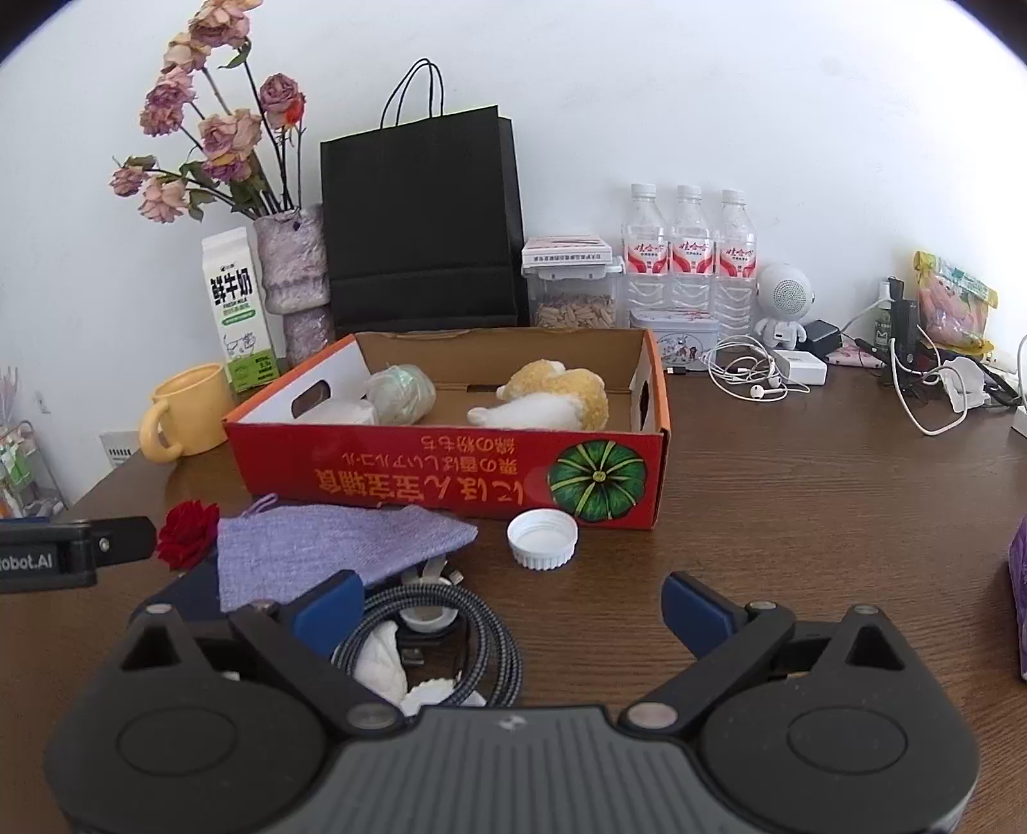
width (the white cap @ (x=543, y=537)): 4.0 centimeters
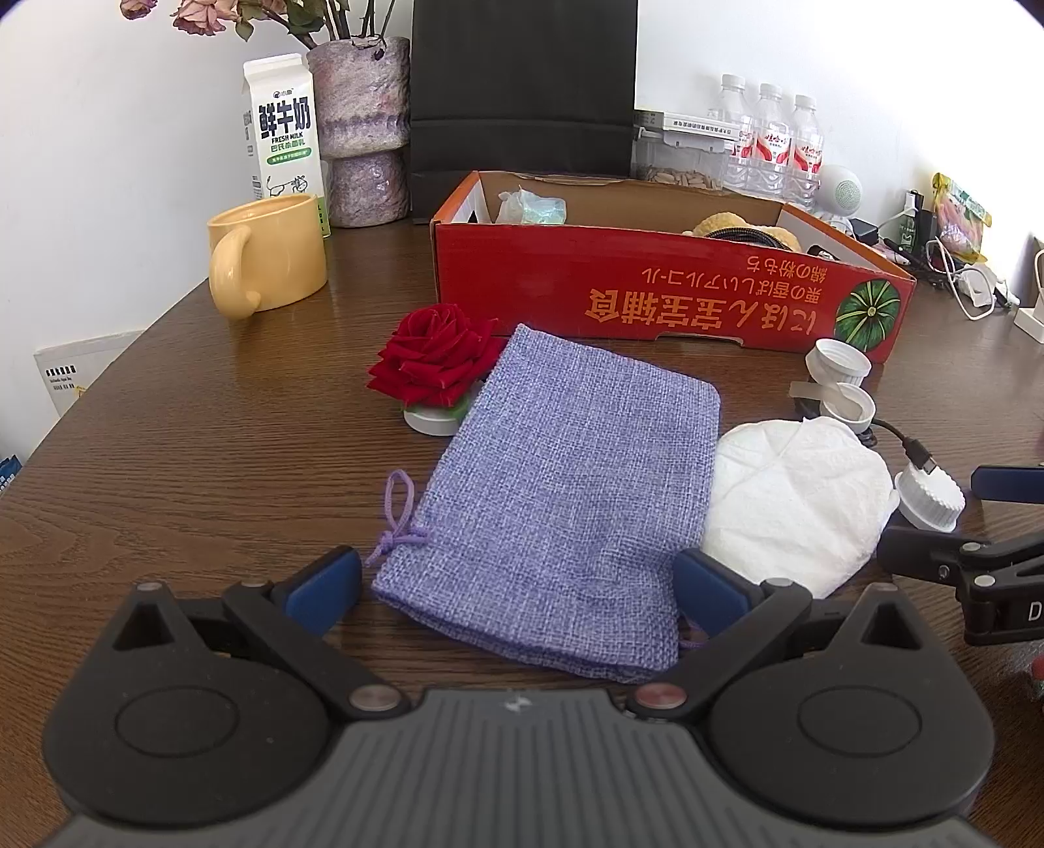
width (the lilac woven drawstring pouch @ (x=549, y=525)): 9.0 centimeters
